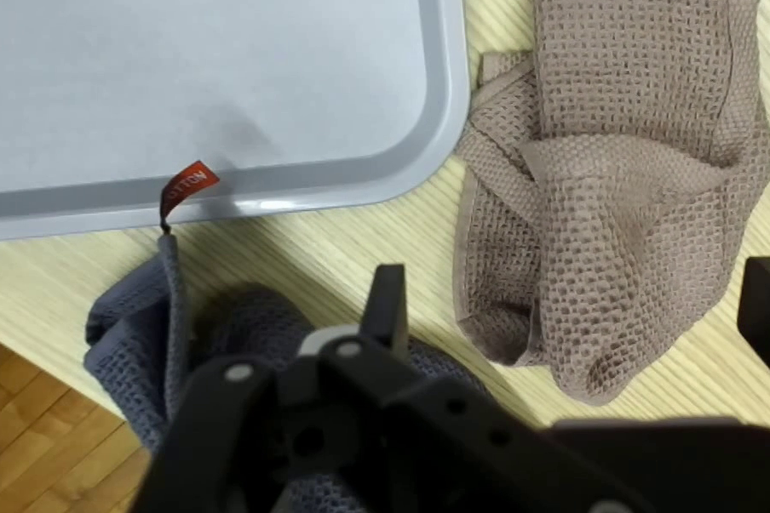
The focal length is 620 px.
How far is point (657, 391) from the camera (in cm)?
36.7
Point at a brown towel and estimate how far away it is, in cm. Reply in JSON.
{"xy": [640, 85], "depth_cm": 26.1}
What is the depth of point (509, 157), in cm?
29.8
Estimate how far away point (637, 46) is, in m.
0.261
